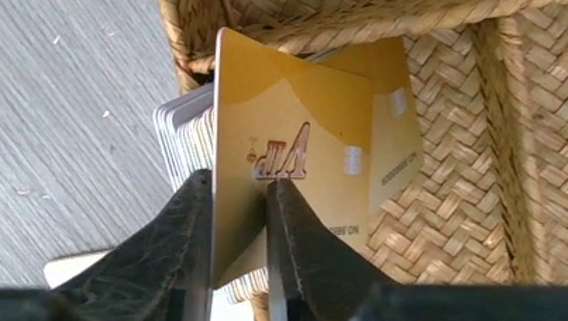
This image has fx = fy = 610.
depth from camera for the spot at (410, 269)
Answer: Roughly 24.6 cm from the viewpoint.
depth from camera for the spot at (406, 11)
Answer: Roughly 16.2 cm from the viewpoint.
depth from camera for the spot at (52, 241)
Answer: Roughly 26.7 cm from the viewpoint.
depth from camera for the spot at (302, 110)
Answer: Roughly 14.6 cm from the viewpoint.
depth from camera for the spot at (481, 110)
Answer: Roughly 21.9 cm from the viewpoint.
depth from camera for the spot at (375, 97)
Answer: Roughly 18.9 cm from the viewpoint.
